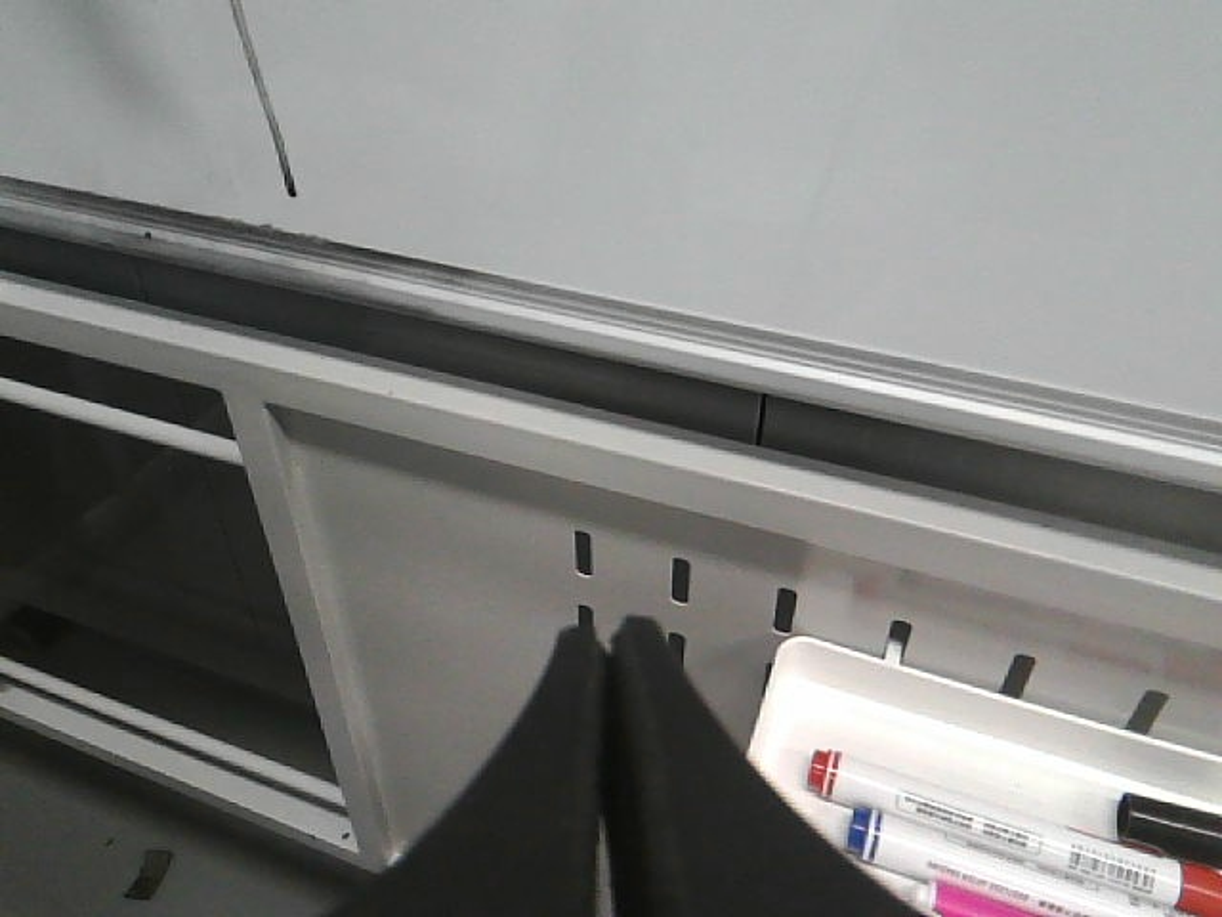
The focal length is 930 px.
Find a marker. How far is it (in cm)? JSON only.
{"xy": [1190, 887], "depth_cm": 29.3}
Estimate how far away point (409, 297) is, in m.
0.31
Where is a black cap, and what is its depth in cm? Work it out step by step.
Location: (1186, 831)
Endpoints: (1165, 853), (1177, 805)
Span in pixels = sqrt((1177 - 1165)^2 + (853 - 805)^2) = 49 px
Physical span ≈ 1.6 cm
Distance = focal length * physical span / span in pixels = 930 * 1.6 / 49 = 30.4 cm
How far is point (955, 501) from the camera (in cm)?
28.8
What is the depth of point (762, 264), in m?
0.26
